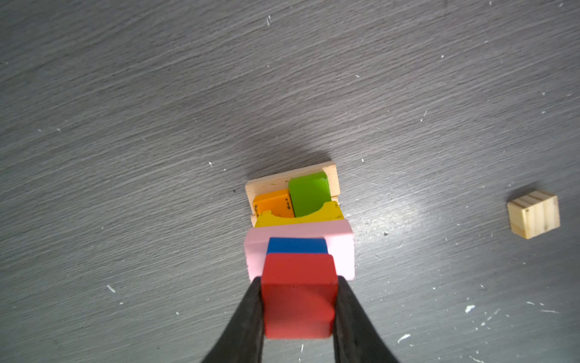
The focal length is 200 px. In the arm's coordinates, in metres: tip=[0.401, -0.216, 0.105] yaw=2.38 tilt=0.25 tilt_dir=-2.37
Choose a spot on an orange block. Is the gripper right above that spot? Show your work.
Orange block: pixel (275, 201)
Going straight down, the gripper lands at: (294, 292)
Gap right in the image ≈ -0.014 m
Gap up in the image ≈ 0.020 m
Image right, in the arm's axes = (cos(yaw), sin(yaw)) = (cos(2.38), sin(2.38)) = (-0.724, 0.690)
Image up, in the arm's axes = (-sin(yaw), cos(yaw)) = (-0.690, -0.724)
Move = gap right * image right + gap up * image up = -0.014 * (-0.724, 0.690) + 0.020 * (-0.690, -0.724) = (-0.004, -0.024) m
Target = tip + move = (0.401, -0.216) + (-0.004, -0.024) = (0.397, -0.240) m
Distance to move = sqrt((-0.004)^2 + (-0.024)^2) = 0.024 m
Lined up (within 0.02 m)? 0.024 >= 0.02, so no
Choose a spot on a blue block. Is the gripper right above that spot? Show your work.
Blue block: pixel (281, 245)
Going straight down, the gripper lands at: (294, 292)
Gap right in the image ≈ -0.007 m
Gap up in the image ≈ 0.016 m
Image right, in the arm's axes = (cos(yaw), sin(yaw)) = (cos(2.38), sin(2.38)) = (-0.724, 0.690)
Image up, in the arm's axes = (-sin(yaw), cos(yaw)) = (-0.690, -0.724)
Move = gap right * image right + gap up * image up = -0.007 * (-0.724, 0.690) + 0.016 * (-0.690, -0.724) = (-0.006, -0.016) m
Target = tip + move = (0.401, -0.216) + (-0.006, -0.016) = (0.395, -0.232) m
Distance to move = sqrt((-0.006)^2 + (-0.016)^2) = 0.017 m
Lined up (within 0.02 m)? 0.017 < 0.02, so yes
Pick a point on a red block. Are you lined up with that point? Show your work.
Red block: pixel (299, 276)
Going straight down, the gripper lands at: (294, 292)
Gap right in the image ≈ 0.002 m
Gap up in the image ≈ 0.017 m
Image right, in the arm's axes = (cos(yaw), sin(yaw)) = (cos(2.38), sin(2.38)) = (-0.724, 0.690)
Image up, in the arm's axes = (-sin(yaw), cos(yaw)) = (-0.690, -0.724)
Move = gap right * image right + gap up * image up = 0.002 * (-0.724, 0.690) + 0.017 * (-0.690, -0.724) = (-0.013, -0.011) m
Target = tip + move = (0.401, -0.216) + (-0.013, -0.011) = (0.388, -0.227) m
Distance to move = sqrt((-0.013)^2 + (-0.011)^2) = 0.017 m
Lined up (within 0.02 m)? 0.017 < 0.02, so yes
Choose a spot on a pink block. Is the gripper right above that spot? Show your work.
Pink block: pixel (335, 231)
Going straight down, the gripper lands at: (294, 292)
Gap right in the image ≈ 0.023 m
Gap up in the image ≈ 0.018 m
Image right, in the arm's axes = (cos(yaw), sin(yaw)) = (cos(2.38), sin(2.38)) = (-0.724, 0.690)
Image up, in the arm's axes = (-sin(yaw), cos(yaw)) = (-0.690, -0.724)
Move = gap right * image right + gap up * image up = 0.023 * (-0.724, 0.690) + 0.018 * (-0.690, -0.724) = (-0.029, 0.003) m
Target = tip + move = (0.401, -0.216) + (-0.029, 0.003) = (0.372, -0.213) m
Distance to move = sqrt((-0.029)^2 + 0.003^2) = 0.029 m
Lined up (within 0.02 m)? 0.029 >= 0.02, so no
